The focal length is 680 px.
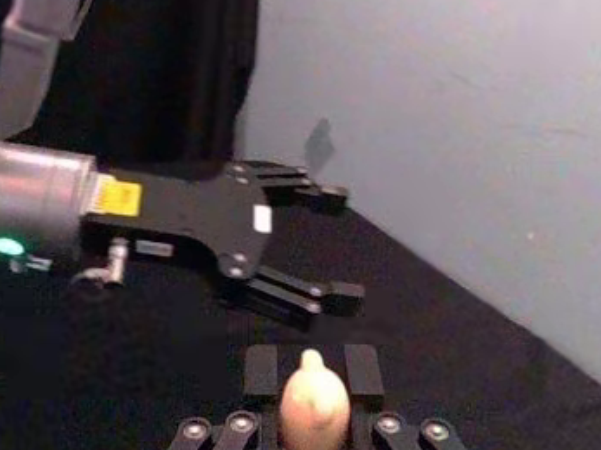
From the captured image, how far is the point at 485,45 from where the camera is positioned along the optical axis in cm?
59.1

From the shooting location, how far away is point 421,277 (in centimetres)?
64.2

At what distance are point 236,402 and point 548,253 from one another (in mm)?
282

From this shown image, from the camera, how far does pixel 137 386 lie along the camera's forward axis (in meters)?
0.441

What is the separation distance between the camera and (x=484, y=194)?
61.3 centimetres

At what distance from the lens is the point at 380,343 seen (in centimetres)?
52.8

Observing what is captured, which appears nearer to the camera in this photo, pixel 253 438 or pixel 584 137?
pixel 253 438

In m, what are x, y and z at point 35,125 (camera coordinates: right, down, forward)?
(-0.358, -0.135, 0.902)

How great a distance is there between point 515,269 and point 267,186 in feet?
0.946

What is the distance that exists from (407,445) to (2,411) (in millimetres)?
335

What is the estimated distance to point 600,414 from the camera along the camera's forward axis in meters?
0.480

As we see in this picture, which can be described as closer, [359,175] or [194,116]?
[359,175]

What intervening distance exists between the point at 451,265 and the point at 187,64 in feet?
1.661

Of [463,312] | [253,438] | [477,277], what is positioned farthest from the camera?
[477,277]

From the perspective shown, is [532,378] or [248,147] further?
[248,147]

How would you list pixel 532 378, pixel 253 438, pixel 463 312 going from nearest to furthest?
pixel 253 438, pixel 532 378, pixel 463 312

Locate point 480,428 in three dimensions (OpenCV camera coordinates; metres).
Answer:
(0.114, 0.128, 0.450)

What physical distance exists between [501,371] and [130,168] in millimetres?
508

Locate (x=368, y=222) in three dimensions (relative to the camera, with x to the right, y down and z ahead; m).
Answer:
(0.074, -0.004, 0.757)

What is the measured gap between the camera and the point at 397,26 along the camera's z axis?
69.1cm

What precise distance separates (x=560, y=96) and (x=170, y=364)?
0.356 metres

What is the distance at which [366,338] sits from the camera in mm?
533

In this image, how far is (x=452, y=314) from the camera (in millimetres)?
585
